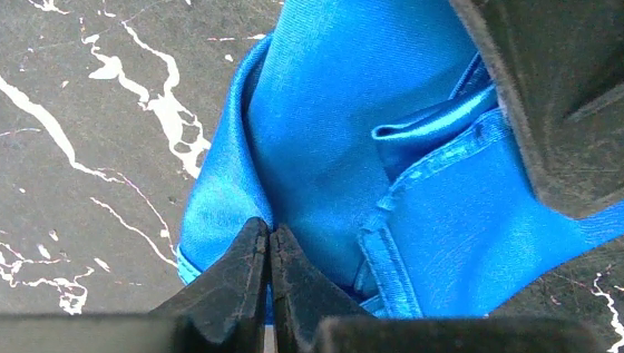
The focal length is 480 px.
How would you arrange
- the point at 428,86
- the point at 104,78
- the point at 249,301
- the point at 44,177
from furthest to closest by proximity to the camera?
1. the point at 44,177
2. the point at 104,78
3. the point at 428,86
4. the point at 249,301

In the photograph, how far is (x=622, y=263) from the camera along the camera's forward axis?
15.2cm

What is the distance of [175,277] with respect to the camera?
191mm

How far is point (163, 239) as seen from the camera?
0.184m

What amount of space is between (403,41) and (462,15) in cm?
3.7

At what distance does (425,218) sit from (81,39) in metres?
0.123

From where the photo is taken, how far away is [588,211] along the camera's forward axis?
125 mm

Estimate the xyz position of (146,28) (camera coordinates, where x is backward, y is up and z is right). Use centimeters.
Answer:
(-14.8, 4.7, -5.3)

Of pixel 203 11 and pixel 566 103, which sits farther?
pixel 203 11

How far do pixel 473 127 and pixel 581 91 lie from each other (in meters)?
0.026

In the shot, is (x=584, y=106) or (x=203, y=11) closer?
(x=584, y=106)

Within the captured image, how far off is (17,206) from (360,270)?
14.6cm

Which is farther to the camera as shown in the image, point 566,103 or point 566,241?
point 566,241

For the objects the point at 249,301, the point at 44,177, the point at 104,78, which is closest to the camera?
the point at 249,301

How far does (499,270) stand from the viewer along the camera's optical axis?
13.7cm

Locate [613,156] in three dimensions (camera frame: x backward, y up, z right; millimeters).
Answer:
(-109, 4, 65)

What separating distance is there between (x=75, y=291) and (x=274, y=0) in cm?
15.5

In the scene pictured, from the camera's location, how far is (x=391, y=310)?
13.8 centimetres

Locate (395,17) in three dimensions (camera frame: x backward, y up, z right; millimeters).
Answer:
(-121, 39, 20)

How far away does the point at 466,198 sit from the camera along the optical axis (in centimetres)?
12.9

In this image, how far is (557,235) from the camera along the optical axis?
0.441ft

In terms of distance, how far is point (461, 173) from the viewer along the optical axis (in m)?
0.126

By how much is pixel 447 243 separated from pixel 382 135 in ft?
0.111
